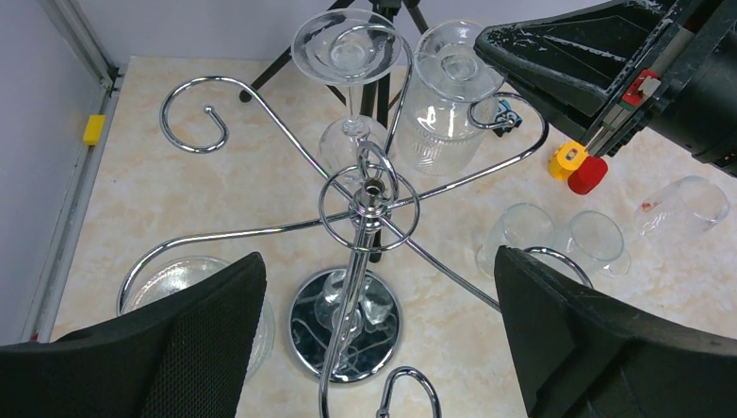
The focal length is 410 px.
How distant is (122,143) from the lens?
601mm

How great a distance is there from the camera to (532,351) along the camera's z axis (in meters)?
0.11

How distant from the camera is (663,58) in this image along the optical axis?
18.5cm

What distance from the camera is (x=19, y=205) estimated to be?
0.52m

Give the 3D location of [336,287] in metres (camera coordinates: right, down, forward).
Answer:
(-0.039, 0.098, 0.512)

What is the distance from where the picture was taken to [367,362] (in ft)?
1.56

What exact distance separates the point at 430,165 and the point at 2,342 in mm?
540

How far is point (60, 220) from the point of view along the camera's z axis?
0.58 m

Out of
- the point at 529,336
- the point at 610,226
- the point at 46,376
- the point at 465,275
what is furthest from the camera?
the point at 465,275

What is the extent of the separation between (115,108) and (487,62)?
0.63 metres

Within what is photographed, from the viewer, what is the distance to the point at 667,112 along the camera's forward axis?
201 millimetres

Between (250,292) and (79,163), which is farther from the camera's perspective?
(79,163)

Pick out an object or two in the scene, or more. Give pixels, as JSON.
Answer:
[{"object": "patterned wine glass", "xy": [440, 121]}, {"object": "chrome wine glass rack", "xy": [362, 201]}]

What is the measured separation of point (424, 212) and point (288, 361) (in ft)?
0.89

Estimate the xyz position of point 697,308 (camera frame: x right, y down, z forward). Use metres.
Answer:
(0.475, 0.143, 0.562)

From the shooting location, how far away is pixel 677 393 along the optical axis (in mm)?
56

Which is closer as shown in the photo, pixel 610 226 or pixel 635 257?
pixel 610 226

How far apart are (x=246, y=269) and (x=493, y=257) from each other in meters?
0.43
